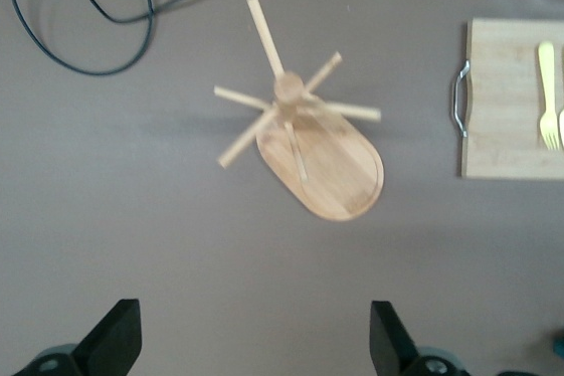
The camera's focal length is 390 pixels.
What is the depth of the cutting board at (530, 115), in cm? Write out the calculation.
Actual size ≈ 23.9 cm
Edges: (529, 178), (532, 20)
Apparent size = √((532 - 529)² + (178 - 20)²) = 158 px
Distance from the camera = focal length × actual size / apparent size = 390 × 23.9 / 158 = 59.0 cm
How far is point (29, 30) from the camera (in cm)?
59.1
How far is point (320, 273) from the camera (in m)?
0.614
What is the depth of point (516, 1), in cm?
59.7
